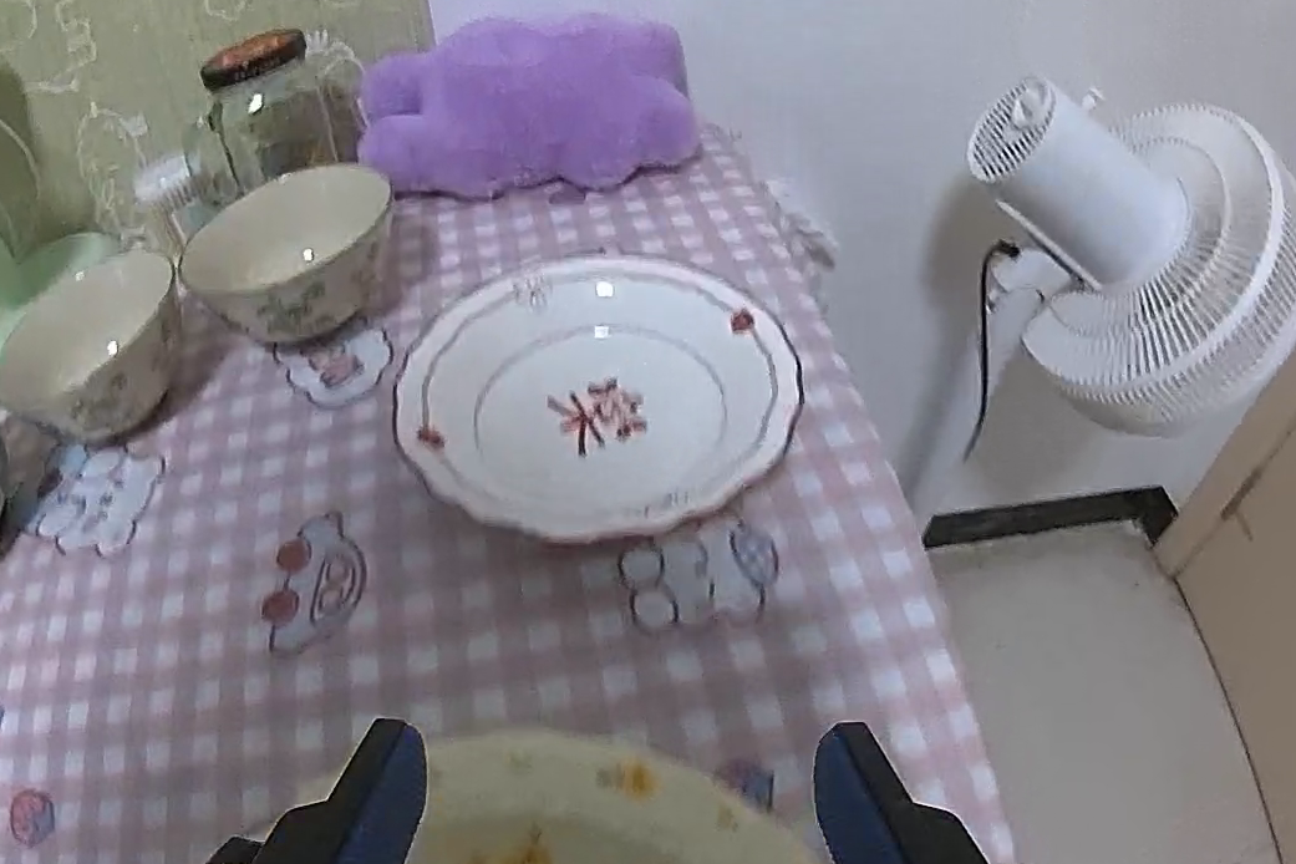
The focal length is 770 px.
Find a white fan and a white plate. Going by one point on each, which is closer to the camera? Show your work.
White fan: pixel (1159, 296), depth ~ 42.4 cm
White plate: pixel (593, 399), depth ~ 35.6 cm
Depths: 35.6 < 42.4
Closer to the camera: white plate
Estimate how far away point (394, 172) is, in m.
0.461
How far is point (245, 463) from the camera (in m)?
0.355
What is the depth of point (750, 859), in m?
0.200
